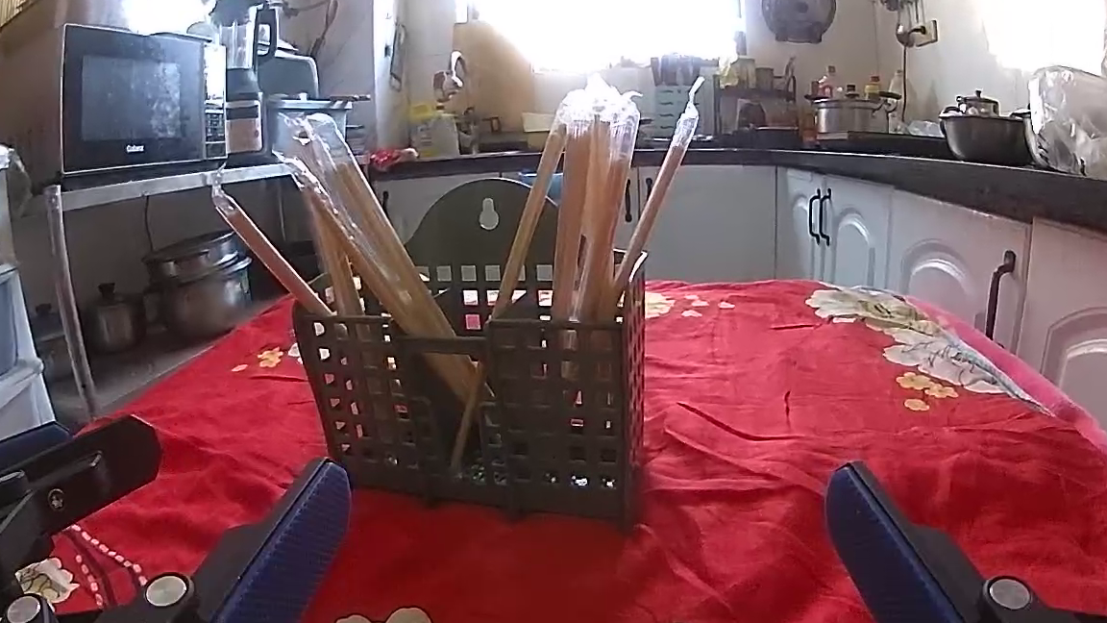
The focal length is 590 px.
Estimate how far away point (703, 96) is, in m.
2.117
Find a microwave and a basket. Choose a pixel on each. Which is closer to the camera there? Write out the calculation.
Microwave: pixel (136, 78), depth ≈ 79.3 cm
Basket: pixel (557, 425), depth ≈ 27.1 cm
Comparison: 27.1 < 79.3
Closer to the camera: basket
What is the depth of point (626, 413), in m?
0.262
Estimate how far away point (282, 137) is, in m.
1.368
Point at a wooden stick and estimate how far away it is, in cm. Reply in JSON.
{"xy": [542, 194], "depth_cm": 27.2}
